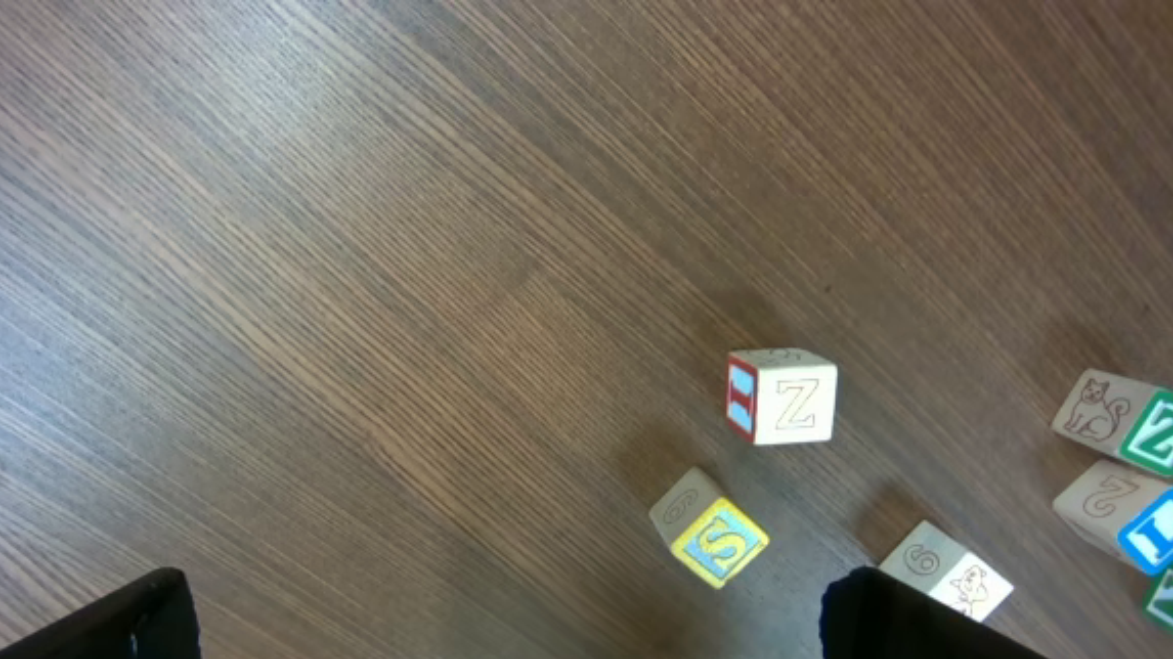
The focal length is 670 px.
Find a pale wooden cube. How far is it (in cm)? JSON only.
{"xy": [780, 398], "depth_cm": 24.4}
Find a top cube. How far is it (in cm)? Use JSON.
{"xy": [1118, 410], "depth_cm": 26.6}
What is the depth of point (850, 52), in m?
0.25
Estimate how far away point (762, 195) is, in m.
0.26
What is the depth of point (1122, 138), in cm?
26.3
